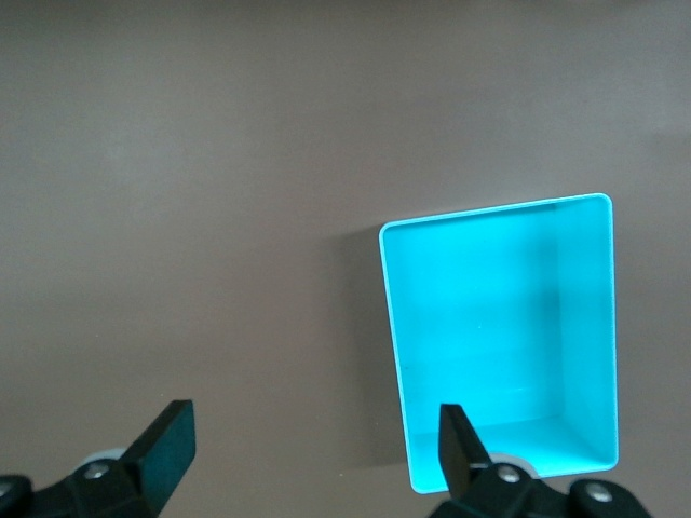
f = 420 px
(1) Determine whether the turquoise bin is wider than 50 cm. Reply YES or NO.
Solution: NO.
